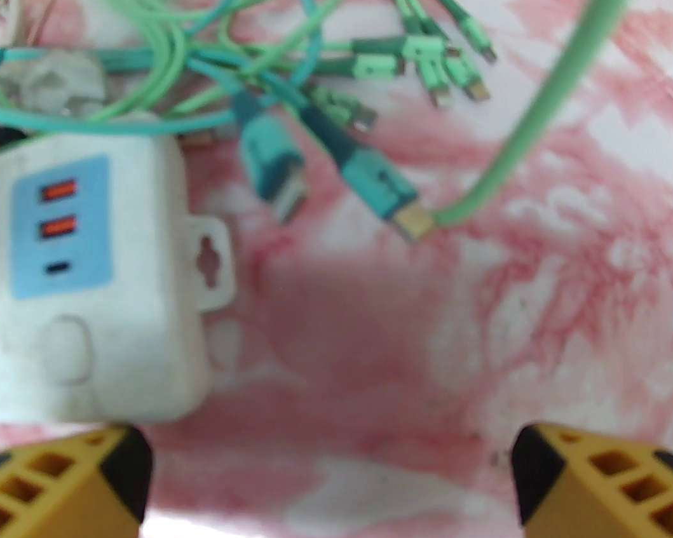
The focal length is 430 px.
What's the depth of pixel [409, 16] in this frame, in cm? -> 13.6 cm
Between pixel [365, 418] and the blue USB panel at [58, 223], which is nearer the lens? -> the blue USB panel at [58, 223]
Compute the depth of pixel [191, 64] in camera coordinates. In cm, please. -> 12.1 cm
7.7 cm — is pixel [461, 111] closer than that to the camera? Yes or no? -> no
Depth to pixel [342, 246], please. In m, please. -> 0.126 m
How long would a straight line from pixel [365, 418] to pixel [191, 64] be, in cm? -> 12.4 cm
